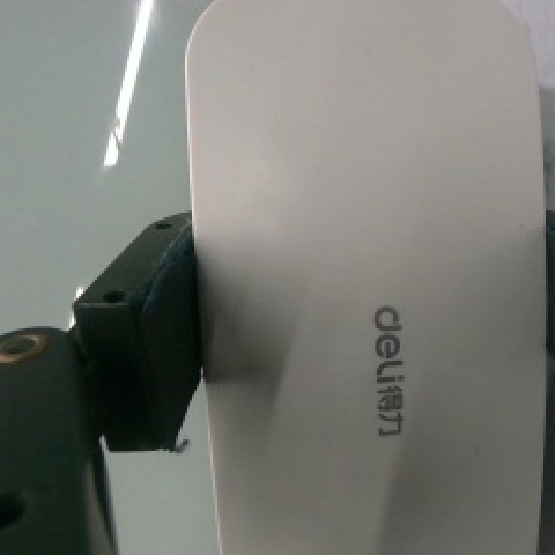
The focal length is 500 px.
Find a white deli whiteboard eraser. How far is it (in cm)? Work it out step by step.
Position in the image: (368, 144)
Endpoints: (200, 277), (544, 277)
Apparent span = 544 - 200 = 344 px
Real span: about 6.1 cm
Distance from the camera = focal length * real span / apparent span = 500 * 6.1 / 344 = 8.9 cm
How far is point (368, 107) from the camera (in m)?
0.086
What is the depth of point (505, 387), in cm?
9.3
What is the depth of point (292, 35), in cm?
8.6
